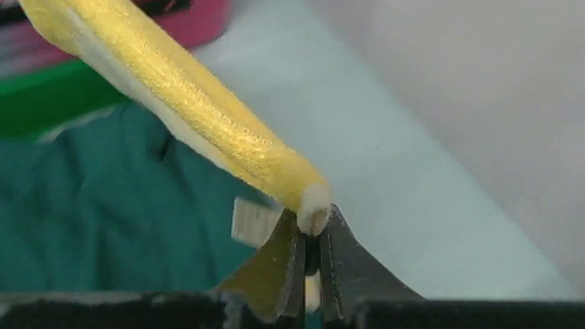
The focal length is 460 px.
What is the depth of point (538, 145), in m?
0.409
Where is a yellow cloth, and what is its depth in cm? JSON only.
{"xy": [148, 70], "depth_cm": 13.0}
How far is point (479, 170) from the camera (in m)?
0.475
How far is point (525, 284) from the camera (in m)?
0.427
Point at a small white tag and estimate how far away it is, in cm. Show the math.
Pixel: (254, 219)
Edges: (247, 244), (258, 205)
Apparent size = sqrt((258 - 247)**2 + (244 - 205)**2) = 41 px
Actual size ~ 2.7 cm
Depth = focal length * actual size / apparent size = 460 * 2.7 / 41 = 30.3 cm
